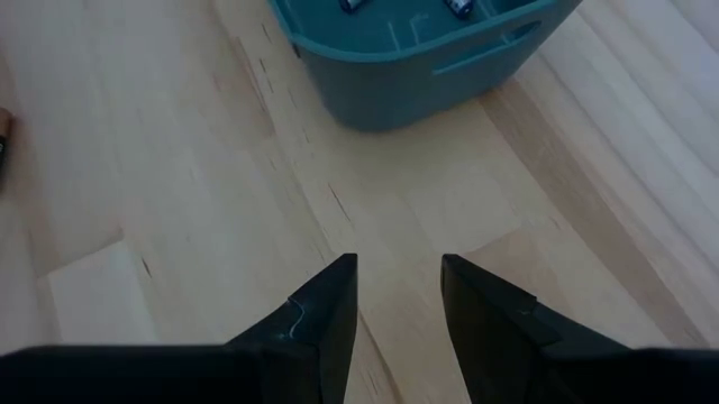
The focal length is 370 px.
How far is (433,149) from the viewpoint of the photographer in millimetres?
198

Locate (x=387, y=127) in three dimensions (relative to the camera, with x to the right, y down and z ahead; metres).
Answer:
(0.013, -0.040, 0.191)

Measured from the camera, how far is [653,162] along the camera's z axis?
0.195 meters

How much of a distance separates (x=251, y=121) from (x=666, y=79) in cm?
24.0

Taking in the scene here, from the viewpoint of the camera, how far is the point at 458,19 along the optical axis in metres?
0.219

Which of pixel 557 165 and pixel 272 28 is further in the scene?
pixel 272 28

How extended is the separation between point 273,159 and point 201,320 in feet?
0.287

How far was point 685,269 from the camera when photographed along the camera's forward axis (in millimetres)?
179

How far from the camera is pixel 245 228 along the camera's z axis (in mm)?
186

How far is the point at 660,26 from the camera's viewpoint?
0.221 meters

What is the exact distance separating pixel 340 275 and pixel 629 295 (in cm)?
16.2

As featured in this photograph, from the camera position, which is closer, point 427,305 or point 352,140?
point 427,305

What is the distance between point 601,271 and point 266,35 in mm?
226

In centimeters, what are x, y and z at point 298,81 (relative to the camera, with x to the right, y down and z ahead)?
(-3.7, -7.1, 21.1)

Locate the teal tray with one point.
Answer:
[427, 40]

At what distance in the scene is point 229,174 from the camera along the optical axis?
0.639 ft

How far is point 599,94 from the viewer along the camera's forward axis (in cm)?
20.8

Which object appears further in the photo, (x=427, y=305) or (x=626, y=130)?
(x=626, y=130)
